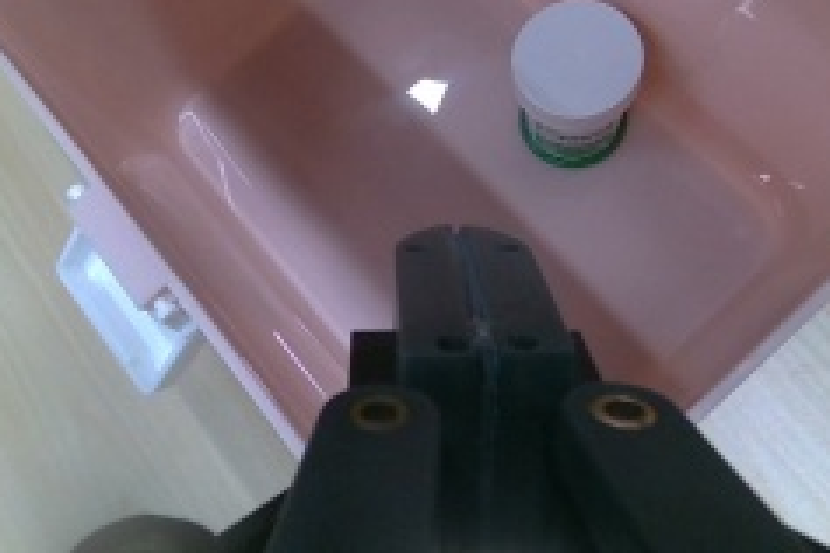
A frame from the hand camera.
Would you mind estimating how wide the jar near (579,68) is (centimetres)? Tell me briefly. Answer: The jar near (579,68) is roughly 3.7 centimeters across.
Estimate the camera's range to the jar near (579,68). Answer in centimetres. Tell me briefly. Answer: Relative to the camera, the jar near (579,68) sits at a depth of 23.3 centimeters.
